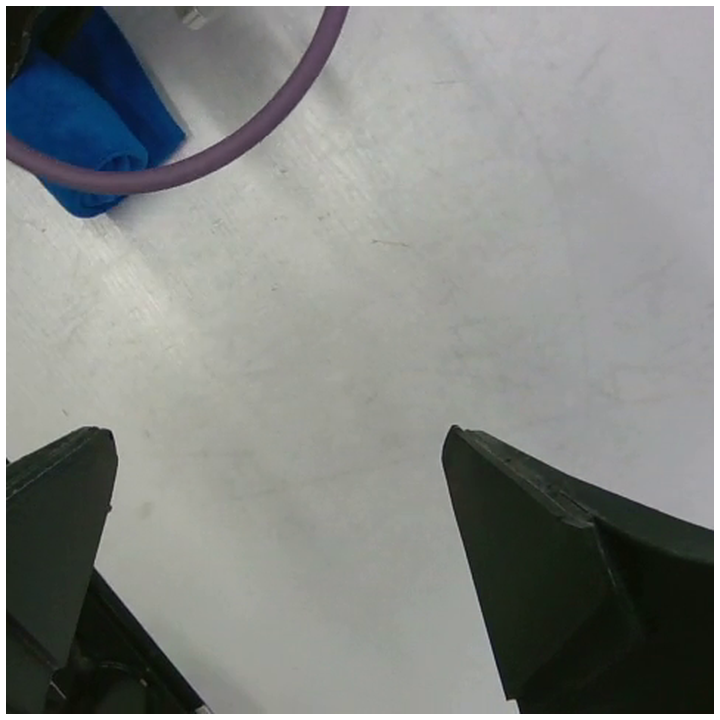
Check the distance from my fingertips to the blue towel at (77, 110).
Approximately 26.0 cm
